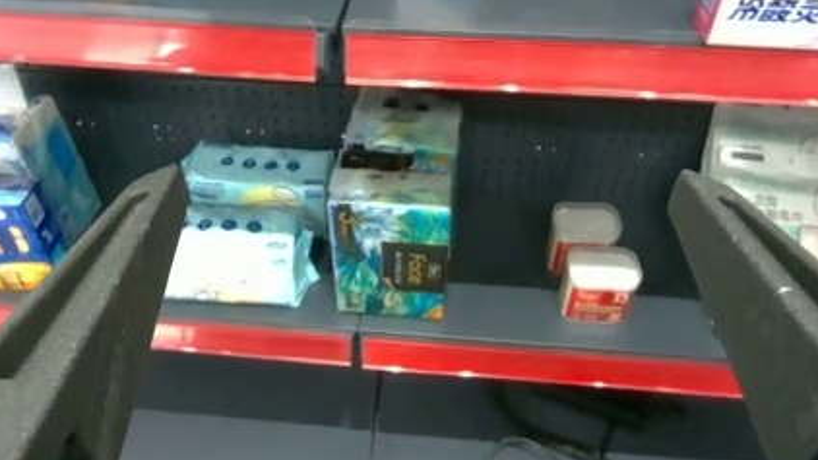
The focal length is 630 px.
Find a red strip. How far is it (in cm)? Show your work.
Position in the image: (611, 70)
Edges: (674, 99), (677, 45)
Span in pixels = sqrt((677 - 674)**2 + (99 - 45)**2) = 54 px
True span ~ 4.1 cm
Distance from the camera = focal length * true span / span in pixels = 630 * 4.1 / 54 = 47.8 cm
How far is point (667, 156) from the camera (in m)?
0.889
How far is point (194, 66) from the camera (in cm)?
51.4
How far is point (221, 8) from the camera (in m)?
0.516
